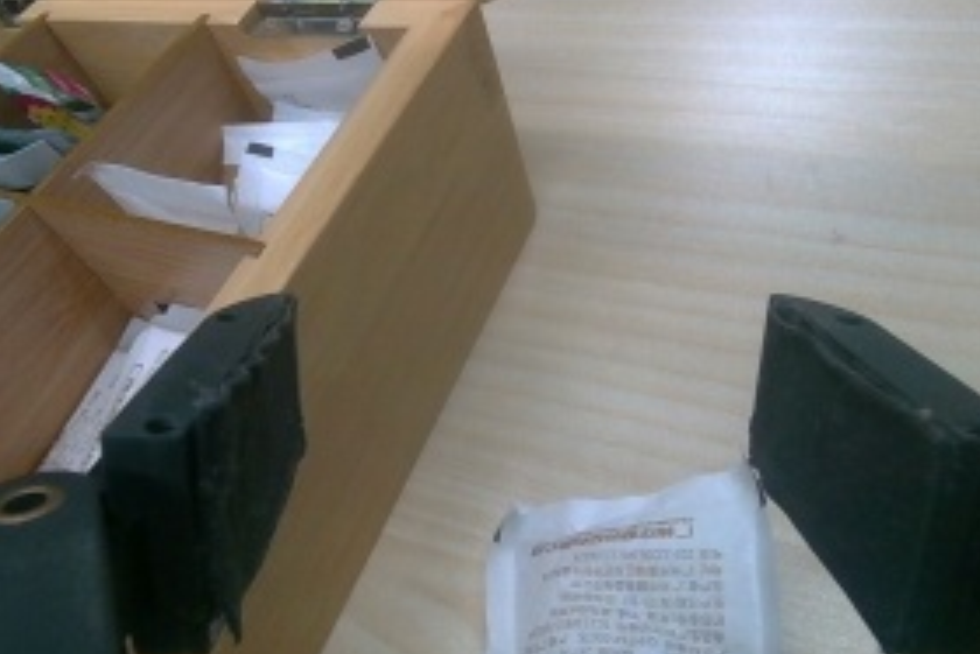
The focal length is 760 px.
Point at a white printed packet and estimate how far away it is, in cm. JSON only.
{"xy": [635, 589], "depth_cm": 14.0}
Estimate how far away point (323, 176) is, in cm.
14.9
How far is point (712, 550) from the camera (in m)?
0.137
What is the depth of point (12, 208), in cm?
17.1
